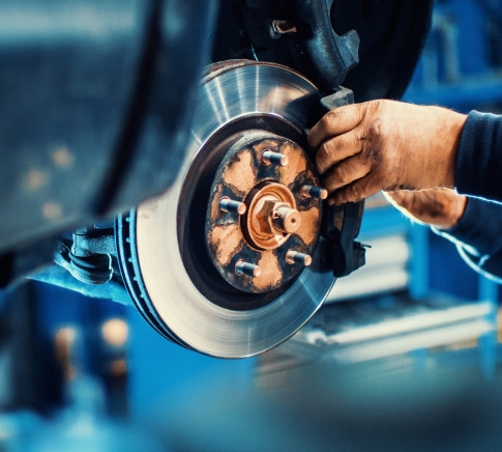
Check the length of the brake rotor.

Approximately 29.0 centimeters.

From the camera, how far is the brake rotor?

97.7 centimeters.

